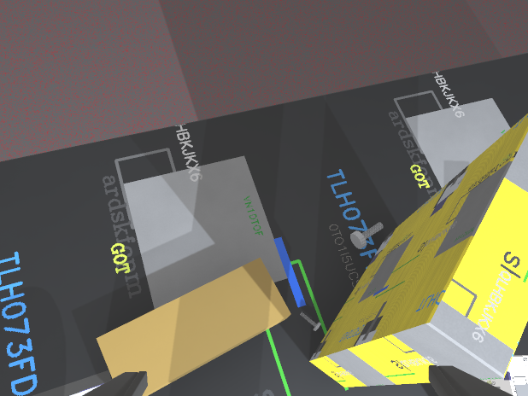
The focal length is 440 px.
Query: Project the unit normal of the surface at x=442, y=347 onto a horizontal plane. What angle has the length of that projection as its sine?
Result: 90°
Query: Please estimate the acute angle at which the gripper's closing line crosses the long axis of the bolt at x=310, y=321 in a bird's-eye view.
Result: 39°
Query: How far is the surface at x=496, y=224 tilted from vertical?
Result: 90°
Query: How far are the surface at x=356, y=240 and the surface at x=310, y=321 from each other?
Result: 0.075m
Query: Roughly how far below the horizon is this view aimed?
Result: 65°
